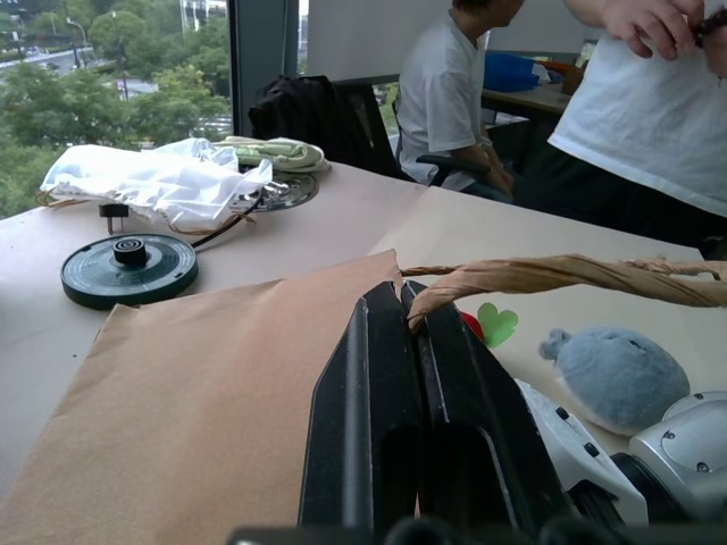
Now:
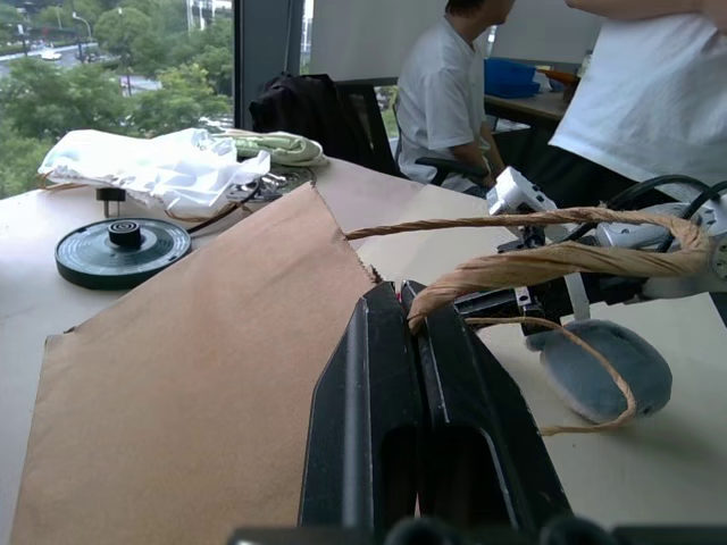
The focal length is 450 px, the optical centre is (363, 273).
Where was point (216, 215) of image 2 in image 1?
[220, 227]
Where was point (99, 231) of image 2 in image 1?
[104, 249]
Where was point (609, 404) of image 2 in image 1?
[627, 416]
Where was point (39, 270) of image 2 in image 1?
[44, 293]
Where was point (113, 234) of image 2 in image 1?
[118, 253]
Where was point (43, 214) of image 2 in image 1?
[47, 232]
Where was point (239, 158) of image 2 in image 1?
[240, 166]
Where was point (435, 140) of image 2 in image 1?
[436, 142]
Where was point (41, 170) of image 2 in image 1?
[43, 187]
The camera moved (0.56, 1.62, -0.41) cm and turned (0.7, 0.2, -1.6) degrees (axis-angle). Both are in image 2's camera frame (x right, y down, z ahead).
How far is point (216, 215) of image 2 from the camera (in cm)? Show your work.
Match in image 1: (220, 227)
Lens distortion: small
Without the rotation = (220, 227) rotated by (-0.7, -0.2, 1.6) degrees = (220, 229)
Disparity in y = 229 - 215 = 14 px
Pixels from centre = 229 - 273 = -44 px
Depth = (focal length * move down - pixels from centre * move ahead) / disparity = (450 * 1.62 - (-44) * (-0.41)) / 14 = (729 - 18.04) / 14 = 710.96 / 14 = 50.8 cm
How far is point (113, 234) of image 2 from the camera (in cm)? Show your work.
Match in image 1: (118, 253)
Lens distortion: small
Without the rotation = (118, 253) rotated by (-0.7, -0.2, 1.6) degrees = (117, 252)
Disparity in y = 252 - 234 = 18 px
Pixels from centre = 252 - 273 = -21 px
Depth = (focal length * move down - pixels from centre * move ahead) / disparity = (450 * 1.62 - (-21) * (-0.41)) / 18 = (729 - 8.61) / 18 = 720.39 / 18 = 40.0 cm
